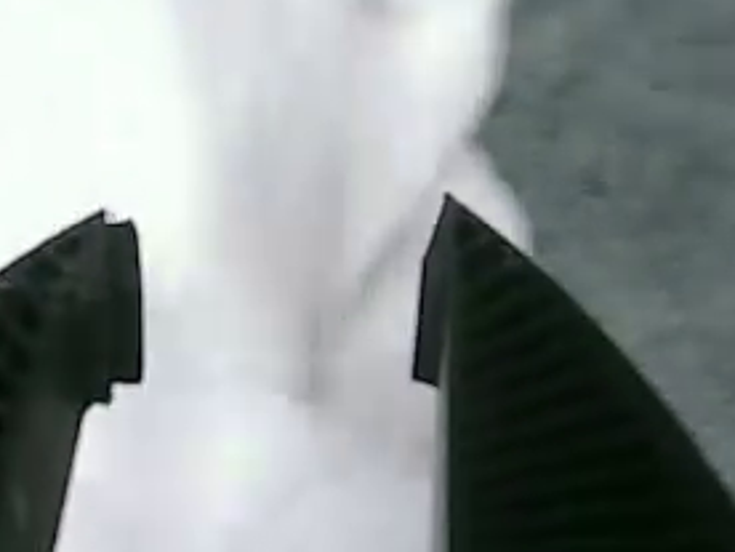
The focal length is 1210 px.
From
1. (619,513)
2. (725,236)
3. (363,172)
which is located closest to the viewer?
(619,513)

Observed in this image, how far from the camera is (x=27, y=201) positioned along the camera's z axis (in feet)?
0.635

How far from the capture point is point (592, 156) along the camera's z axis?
222mm

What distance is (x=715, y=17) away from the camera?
218mm

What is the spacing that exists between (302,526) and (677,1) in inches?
4.43

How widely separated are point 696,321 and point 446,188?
55mm

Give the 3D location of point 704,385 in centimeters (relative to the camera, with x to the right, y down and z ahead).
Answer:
(6.1, 1.9, 24.1)

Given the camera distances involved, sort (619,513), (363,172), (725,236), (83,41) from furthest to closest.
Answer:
(725,236)
(363,172)
(83,41)
(619,513)

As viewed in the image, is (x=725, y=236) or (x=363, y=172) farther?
(x=725, y=236)

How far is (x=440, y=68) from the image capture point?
0.207 m

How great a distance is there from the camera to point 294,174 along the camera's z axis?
20.1 cm

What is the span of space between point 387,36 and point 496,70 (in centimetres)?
2.1

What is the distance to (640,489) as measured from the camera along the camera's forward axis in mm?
98

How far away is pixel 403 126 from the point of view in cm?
20.8

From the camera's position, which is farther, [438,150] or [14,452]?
[438,150]

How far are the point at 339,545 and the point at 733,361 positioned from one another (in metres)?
0.080

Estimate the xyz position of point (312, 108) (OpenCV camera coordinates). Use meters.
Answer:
(-0.009, -0.028, 0.200)

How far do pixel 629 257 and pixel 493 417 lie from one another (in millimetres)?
130

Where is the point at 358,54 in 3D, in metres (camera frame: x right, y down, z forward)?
(-0.001, -0.037, 0.203)

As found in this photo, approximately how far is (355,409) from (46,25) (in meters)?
0.085

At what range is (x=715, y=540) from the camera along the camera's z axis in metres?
0.094

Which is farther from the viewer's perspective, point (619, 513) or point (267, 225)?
point (267, 225)

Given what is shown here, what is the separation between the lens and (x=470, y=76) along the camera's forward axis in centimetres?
20.8
